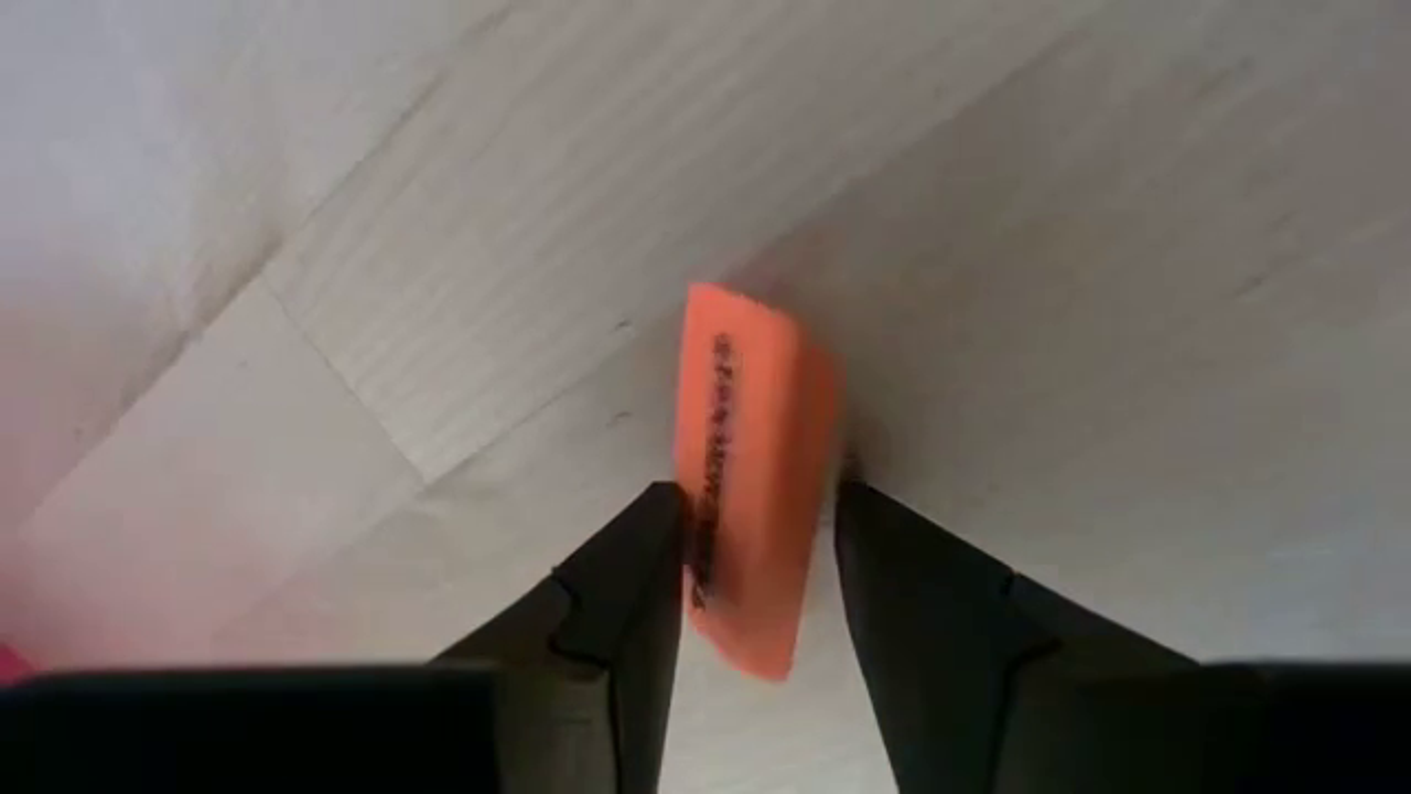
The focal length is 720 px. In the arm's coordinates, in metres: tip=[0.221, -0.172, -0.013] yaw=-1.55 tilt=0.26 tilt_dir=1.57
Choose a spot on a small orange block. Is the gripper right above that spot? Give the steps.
Small orange block: pixel (750, 499)
Spot straight below the gripper: (772, 515)
Gap right in the picture ≈ -0.001 m
Gap up in the picture ≈ 0.008 m
Picture right, in the arm's axes = (cos(yaw), sin(yaw)) = (cos(-1.55), sin(-1.55)) = (0.021, -1.000)
Picture up, in the arm's axes = (-sin(yaw), cos(yaw)) = (1.000, 0.021)
Move = gap right × picture right + gap up × picture up = -0.001 × (0.021, -1.000) + 0.008 × (1.000, 0.021) = (0.008, 0.001) m
New position = tip + move = (0.221, -0.172) + (0.008, 0.001) = (0.229, -0.171) m
Length of the move = √(0.008² + 0.001²) = 0.008 m
Lined up (within 0.02 m)? 0.008 < 0.02, so yes
